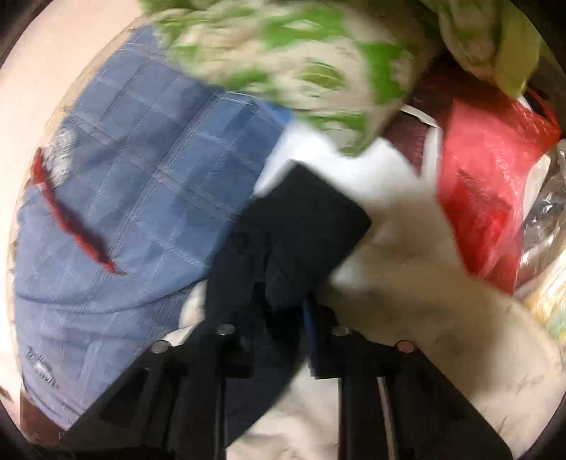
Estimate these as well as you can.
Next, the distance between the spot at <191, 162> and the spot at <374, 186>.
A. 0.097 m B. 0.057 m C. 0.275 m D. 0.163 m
C
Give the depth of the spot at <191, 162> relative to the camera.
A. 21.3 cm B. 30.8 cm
B
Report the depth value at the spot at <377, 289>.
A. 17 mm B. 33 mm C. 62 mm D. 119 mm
D
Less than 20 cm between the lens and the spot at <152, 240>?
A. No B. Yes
A
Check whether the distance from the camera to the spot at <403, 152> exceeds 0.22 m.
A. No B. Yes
A
